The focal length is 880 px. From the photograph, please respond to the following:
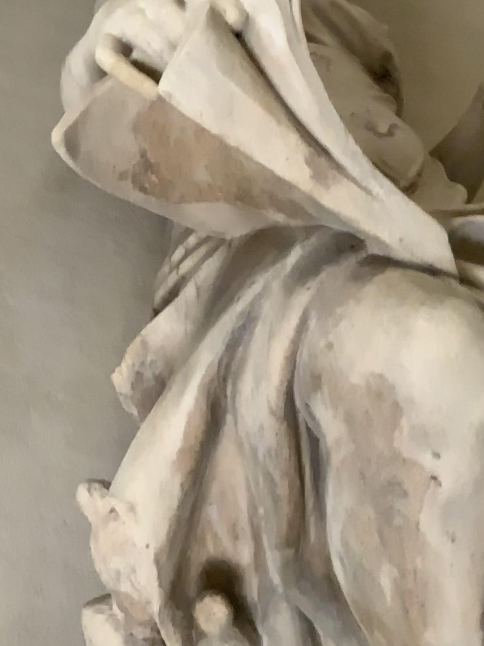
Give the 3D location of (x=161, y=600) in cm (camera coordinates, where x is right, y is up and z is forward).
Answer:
(-12, -42, 133)

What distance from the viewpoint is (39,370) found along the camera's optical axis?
2.19m

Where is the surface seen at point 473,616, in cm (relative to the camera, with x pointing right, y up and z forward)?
(32, -41, 123)

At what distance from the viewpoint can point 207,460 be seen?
1.42 meters

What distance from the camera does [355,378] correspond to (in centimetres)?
114

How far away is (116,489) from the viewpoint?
4.42 feet

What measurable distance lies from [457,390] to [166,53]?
606 mm

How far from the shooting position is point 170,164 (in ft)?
4.70

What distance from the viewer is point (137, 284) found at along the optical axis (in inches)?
98.6

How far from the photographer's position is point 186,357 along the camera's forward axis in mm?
1513

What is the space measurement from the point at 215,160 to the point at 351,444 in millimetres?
514

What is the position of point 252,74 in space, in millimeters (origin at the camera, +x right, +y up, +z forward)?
(13, 329, 1188)

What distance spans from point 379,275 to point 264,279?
203 mm

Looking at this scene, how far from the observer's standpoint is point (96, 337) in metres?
2.34

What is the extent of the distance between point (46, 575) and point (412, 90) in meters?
2.12

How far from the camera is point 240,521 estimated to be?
4.72ft

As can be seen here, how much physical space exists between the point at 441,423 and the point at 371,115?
44.0 inches
